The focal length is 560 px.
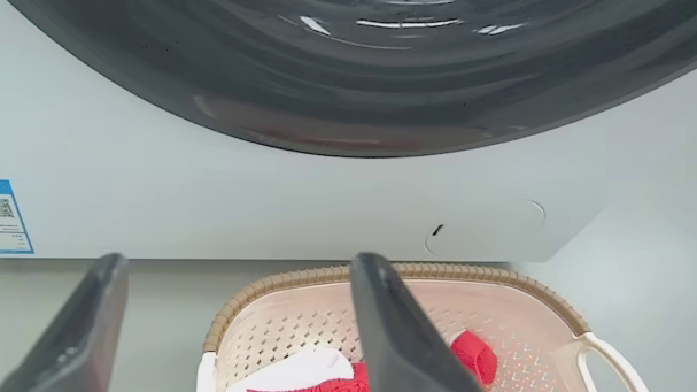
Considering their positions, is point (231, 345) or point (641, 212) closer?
point (231, 345)

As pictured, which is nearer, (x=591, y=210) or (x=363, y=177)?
(x=363, y=177)

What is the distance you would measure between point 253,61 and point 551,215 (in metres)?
0.365

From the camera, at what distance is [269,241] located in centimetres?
51.2

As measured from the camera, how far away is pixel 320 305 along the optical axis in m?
0.436

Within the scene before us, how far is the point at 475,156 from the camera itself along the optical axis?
46.9 cm

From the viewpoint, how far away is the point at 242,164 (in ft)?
1.379

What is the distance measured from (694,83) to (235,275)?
0.403 metres

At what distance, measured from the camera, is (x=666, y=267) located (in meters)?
0.763

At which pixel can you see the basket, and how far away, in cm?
[544, 386], 47.4 cm

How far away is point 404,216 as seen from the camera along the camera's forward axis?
1.710ft

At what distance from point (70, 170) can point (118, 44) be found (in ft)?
0.481

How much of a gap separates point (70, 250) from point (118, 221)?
0.065 meters

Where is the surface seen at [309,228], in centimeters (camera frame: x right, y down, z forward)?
(-3.5, 3.0, 50.8)

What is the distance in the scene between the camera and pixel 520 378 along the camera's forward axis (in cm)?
49.0

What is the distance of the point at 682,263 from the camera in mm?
777

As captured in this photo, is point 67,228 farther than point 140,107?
Yes

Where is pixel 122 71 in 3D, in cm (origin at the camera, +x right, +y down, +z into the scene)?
(-12.3, -6.9, 29.8)
